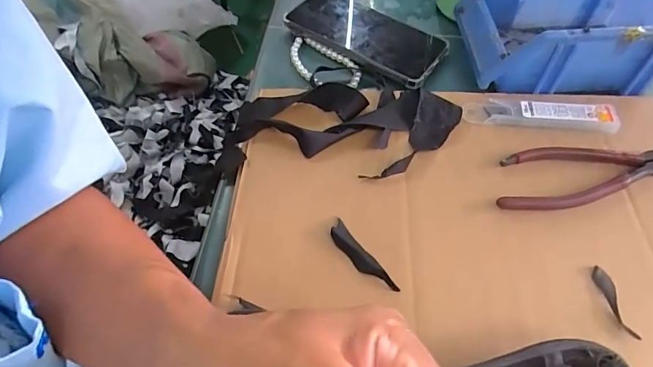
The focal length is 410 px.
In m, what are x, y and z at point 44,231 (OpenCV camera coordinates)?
(-0.147, 0.024, 0.222)

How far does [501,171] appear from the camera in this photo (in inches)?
12.55

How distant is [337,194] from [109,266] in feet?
0.525

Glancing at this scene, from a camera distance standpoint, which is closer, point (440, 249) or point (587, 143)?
point (440, 249)

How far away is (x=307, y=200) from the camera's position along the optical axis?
0.314 m

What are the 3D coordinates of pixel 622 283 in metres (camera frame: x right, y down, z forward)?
(0.194, 0.065, 0.268)

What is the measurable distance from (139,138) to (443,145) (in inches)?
40.61

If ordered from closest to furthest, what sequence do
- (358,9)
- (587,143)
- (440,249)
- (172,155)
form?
(440,249), (587,143), (358,9), (172,155)

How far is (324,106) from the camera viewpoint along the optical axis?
351 mm

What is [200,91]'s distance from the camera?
136.3 cm

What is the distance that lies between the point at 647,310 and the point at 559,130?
0.480ft

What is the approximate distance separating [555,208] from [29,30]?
33.9 centimetres

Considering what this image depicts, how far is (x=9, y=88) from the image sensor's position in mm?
188

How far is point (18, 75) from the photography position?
0.626 ft

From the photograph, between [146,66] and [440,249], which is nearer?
[440,249]

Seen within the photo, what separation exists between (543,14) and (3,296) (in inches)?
19.75

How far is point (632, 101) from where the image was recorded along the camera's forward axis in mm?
356

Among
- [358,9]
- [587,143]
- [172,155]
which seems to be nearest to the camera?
[587,143]

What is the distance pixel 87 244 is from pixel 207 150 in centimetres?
96.1

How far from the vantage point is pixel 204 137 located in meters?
1.175

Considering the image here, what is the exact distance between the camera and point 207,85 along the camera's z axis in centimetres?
133.9

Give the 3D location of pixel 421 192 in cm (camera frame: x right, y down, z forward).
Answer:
(7.2, 0.6, 31.2)

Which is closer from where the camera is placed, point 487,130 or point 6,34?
point 6,34
